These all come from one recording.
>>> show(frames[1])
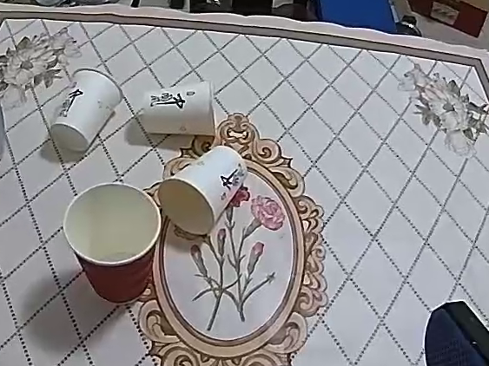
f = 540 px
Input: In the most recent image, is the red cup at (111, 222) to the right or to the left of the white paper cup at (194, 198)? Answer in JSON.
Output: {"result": "left"}
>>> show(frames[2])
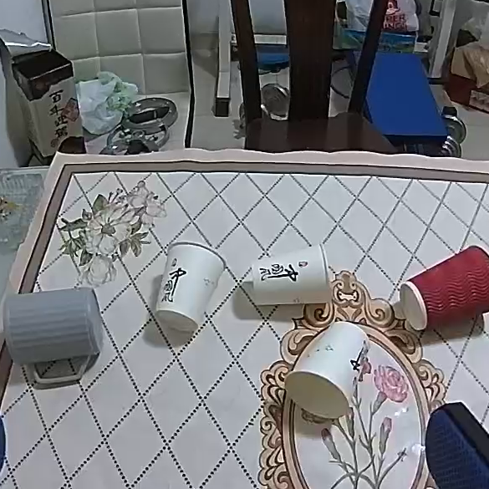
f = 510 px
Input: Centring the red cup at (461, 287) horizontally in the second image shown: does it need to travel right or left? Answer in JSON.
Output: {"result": "left"}
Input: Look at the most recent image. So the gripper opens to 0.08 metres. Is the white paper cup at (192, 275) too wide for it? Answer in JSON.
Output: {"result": false}
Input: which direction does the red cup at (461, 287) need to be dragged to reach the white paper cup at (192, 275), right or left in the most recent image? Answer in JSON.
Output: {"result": "left"}
